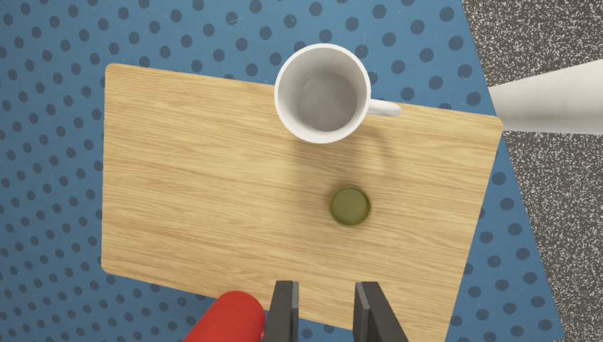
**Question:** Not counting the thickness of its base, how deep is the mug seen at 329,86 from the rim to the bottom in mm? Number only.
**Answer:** 90

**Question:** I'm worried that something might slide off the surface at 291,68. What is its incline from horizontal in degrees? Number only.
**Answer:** 88

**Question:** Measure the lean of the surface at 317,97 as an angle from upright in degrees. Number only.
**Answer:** 90

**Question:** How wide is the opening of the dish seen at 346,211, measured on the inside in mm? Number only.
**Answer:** 46

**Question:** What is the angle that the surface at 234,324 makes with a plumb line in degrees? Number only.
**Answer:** 2

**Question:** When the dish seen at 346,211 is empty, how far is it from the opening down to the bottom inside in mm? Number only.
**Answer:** 9

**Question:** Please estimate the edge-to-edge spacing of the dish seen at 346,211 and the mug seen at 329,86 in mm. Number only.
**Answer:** 61

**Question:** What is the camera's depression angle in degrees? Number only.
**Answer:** 78

